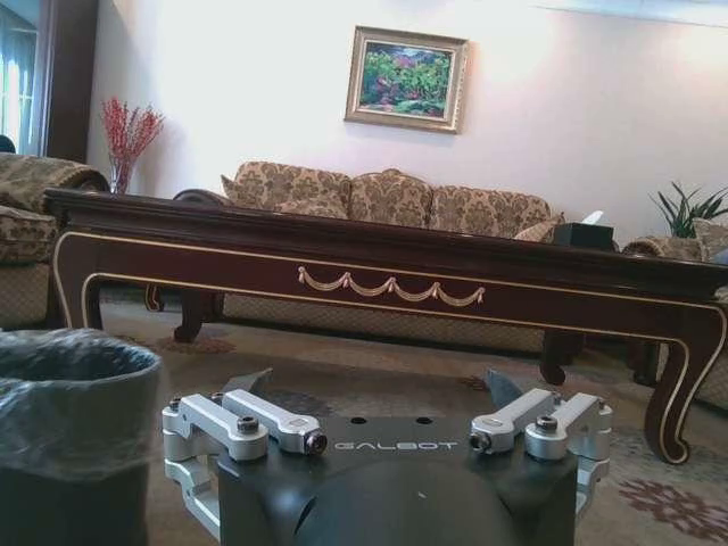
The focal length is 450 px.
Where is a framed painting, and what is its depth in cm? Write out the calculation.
Location: (407, 74)
Endpoints: (351, 73), (462, 86)
Apparent size = √((462 − 351)² + (86 − 73)²) = 112 px
Actual size ≈ 77.5 cm
Depth = focal length × actual size / apparent size = 450 × 77.5 / 112 = 311.4 cm
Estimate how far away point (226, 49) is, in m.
3.095
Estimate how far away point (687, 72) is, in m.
3.101
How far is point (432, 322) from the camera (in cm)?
220.1
